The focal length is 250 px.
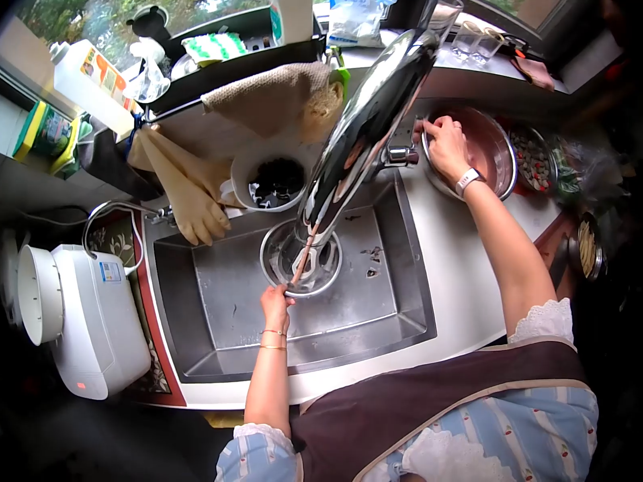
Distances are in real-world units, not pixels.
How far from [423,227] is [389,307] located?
0.297m

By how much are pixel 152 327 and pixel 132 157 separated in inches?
16.31

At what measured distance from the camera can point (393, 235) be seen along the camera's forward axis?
0.747 metres

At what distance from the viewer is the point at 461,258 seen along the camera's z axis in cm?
52.0

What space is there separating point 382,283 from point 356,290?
81 mm

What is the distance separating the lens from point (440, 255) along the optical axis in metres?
0.522

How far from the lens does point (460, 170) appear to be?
0.349 m

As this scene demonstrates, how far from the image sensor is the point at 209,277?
0.728 m

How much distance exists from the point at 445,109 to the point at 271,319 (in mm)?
615

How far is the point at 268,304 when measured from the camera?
51.7 cm

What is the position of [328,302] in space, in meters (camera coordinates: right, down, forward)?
(0.020, 0.179, 0.715)

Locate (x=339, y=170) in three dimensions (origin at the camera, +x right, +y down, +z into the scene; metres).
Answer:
(0.010, -0.038, 0.129)

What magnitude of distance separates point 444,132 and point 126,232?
782mm

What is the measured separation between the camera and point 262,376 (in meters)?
0.408

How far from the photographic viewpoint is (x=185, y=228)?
1.536ft

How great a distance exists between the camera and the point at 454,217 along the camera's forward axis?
1.752 ft

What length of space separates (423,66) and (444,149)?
11.98 inches

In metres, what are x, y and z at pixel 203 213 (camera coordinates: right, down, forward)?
(-0.249, -0.058, 0.480)
